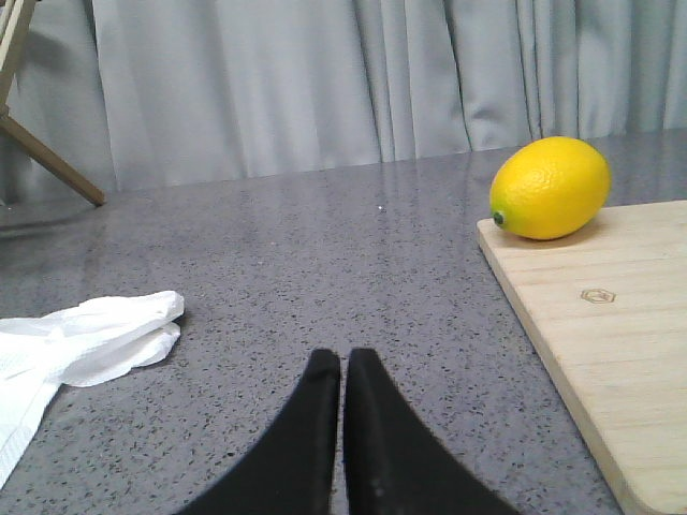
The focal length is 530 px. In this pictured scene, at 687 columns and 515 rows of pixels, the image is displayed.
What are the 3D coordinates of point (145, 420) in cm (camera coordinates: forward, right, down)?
(27.2, -10.1, 9.4)

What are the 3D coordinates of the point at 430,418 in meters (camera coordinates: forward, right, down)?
(0.248, 0.040, 0.085)

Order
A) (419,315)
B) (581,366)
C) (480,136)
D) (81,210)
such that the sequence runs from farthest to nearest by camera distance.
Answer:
(480,136), (81,210), (419,315), (581,366)

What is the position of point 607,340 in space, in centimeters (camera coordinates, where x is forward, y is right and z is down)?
(25.7, 12.6, 5.0)

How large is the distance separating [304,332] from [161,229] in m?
0.30

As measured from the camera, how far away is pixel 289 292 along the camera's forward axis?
390 mm

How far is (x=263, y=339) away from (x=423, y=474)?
0.27 m

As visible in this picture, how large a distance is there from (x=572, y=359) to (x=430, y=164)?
0.47 m

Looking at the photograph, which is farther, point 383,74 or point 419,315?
point 383,74

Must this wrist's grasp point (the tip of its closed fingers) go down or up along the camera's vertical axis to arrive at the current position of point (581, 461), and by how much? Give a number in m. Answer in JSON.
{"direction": "down", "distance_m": 0.057}

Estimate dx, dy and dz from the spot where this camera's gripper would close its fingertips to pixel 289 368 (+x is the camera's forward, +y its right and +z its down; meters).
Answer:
(0.183, -0.031, 0.042)

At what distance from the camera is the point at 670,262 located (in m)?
0.32

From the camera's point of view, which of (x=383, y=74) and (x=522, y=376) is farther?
(x=383, y=74)

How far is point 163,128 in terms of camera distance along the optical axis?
726 mm

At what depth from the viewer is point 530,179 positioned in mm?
347

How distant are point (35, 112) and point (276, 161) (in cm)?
32.4

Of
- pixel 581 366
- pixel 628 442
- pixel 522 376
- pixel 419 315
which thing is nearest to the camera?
pixel 628 442

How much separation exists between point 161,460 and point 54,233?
453 millimetres

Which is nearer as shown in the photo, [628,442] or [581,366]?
[628,442]

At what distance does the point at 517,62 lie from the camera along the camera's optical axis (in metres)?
0.69

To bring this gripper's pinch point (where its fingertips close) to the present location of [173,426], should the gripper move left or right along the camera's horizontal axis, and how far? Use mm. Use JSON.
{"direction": "left", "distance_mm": 85}

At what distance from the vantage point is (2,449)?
10.35 inches

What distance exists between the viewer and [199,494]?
0.22m

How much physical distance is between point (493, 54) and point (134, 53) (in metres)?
0.46

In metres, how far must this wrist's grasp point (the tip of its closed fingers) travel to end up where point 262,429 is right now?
0.16

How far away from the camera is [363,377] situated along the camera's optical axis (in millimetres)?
97

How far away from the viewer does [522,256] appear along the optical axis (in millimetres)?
352
